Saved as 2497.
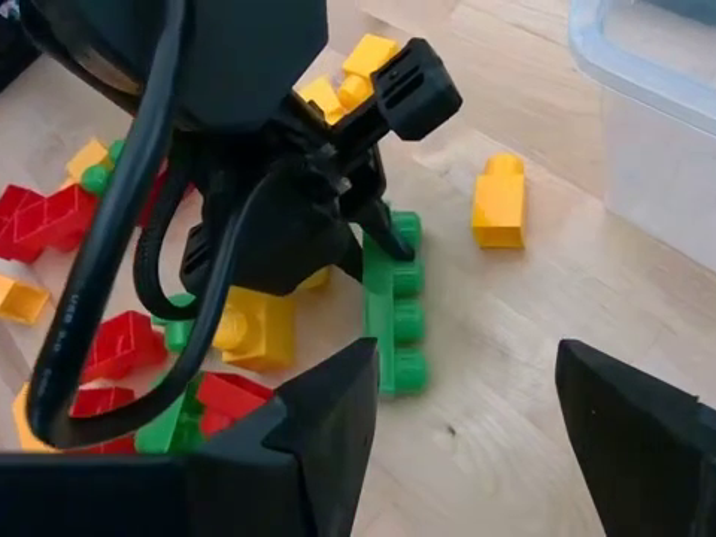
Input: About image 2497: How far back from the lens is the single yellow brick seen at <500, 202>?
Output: About 30.2 centimeters
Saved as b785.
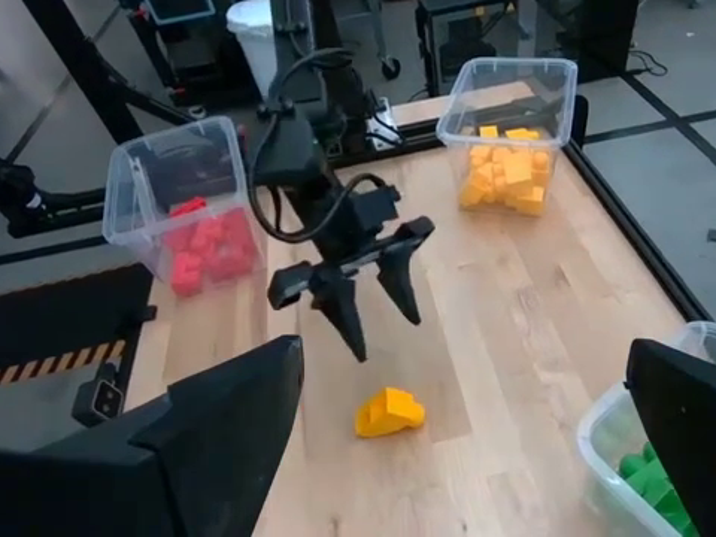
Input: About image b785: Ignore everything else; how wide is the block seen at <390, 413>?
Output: About 5.1 centimeters
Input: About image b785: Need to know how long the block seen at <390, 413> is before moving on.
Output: About 7.8 centimeters
